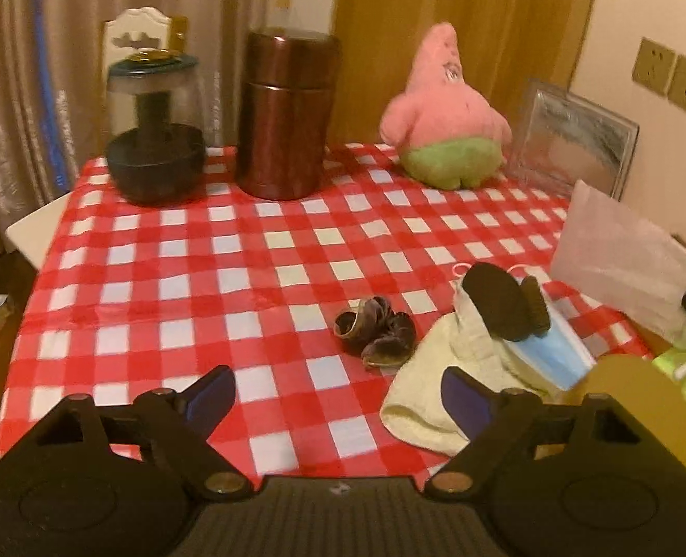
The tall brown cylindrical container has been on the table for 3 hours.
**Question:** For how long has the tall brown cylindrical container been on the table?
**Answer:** The tall brown cylindrical container has been on the table for 3 hours.

**Question:** Check whether the distance from the camera to the cream cloth at pixel (x=427, y=401) is below 500 millimetres.
**Answer:** Yes.

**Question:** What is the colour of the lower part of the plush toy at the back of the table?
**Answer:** The lower part of the plush toy is green.

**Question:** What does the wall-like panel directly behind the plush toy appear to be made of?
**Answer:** Wood

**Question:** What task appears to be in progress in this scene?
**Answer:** The gripper appears to be positioned to handle the small items on the table, although the exact task is not clear.

**Question:** The pink star plush at pixel (x=445, y=121) is how far from the camera? Reply in plain English.
**Answer:** Depth: 449 millimetres.

